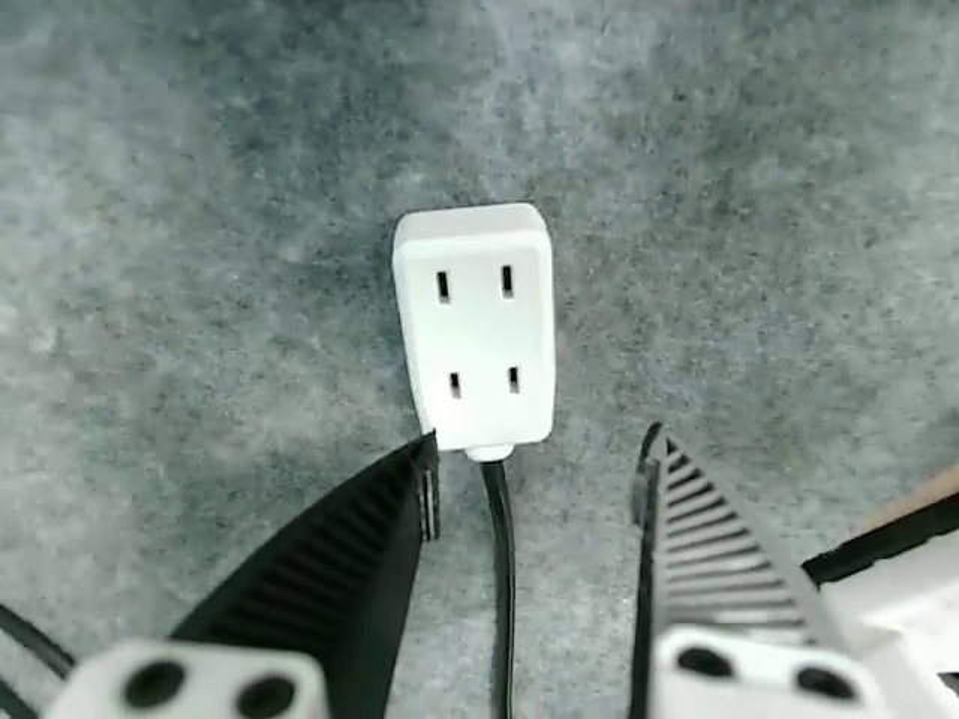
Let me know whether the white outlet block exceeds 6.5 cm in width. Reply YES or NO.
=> NO
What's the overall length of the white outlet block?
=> It measures roughly 5.7 cm.
